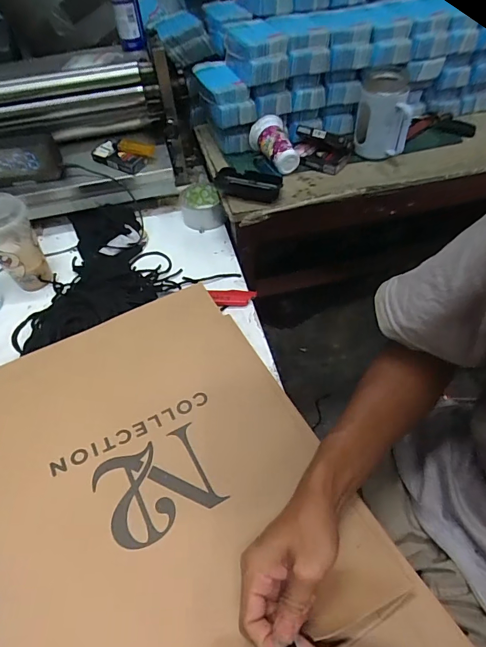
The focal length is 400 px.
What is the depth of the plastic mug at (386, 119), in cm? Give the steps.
Opposite edges: (392, 67), (377, 160)
Actual size ~ 16.9 cm
Apparent size = sqrt((392 - 377)**2 + (160 - 67)**2) = 94 px
Distance from the camera = focal length * actual size / apparent size = 400 * 16.9 / 94 = 71.9 cm
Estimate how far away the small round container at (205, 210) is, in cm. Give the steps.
Opposite edges: (202, 183), (202, 232)
Actual size ~ 9.6 cm
Apparent size = 232 - 183 = 49 px
Distance from the camera = focal length * actual size / apparent size = 400 * 9.6 / 49 = 78.4 cm
